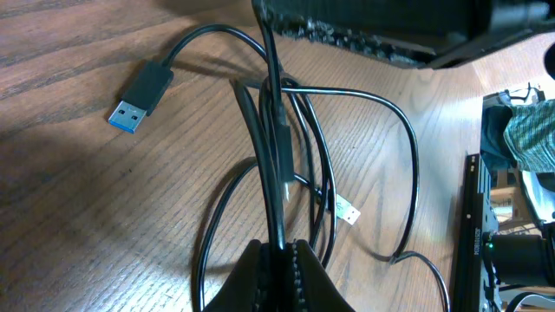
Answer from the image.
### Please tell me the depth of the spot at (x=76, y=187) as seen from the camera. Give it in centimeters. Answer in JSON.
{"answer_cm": 11.7}

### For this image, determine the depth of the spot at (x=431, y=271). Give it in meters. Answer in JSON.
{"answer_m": 0.326}

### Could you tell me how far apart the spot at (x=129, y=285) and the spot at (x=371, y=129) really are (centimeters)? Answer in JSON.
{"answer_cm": 25.5}

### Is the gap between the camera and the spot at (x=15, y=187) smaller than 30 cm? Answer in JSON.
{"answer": true}

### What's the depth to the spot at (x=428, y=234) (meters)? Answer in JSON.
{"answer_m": 0.341}

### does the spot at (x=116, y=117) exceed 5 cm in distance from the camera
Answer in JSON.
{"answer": true}

